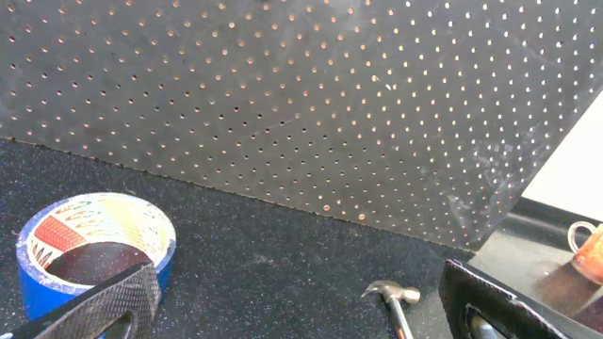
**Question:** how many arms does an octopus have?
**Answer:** eight

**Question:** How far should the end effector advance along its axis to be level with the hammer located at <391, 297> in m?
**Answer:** 0.139

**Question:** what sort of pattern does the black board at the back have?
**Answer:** it's covered in rows of small round holes.

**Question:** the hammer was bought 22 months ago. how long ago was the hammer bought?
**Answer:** 22 months ago

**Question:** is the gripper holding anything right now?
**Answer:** no, it doesn't look like there's anything between its fingers.

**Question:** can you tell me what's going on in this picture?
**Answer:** it's a view over a dark speckled work surface with a black perforated board standing behind it. a blue roll of tape sits on the left and a hammer lies near the bottom right, with the tips of the gripper showing at the bottom edge. part of an orange object is visible at the far right.

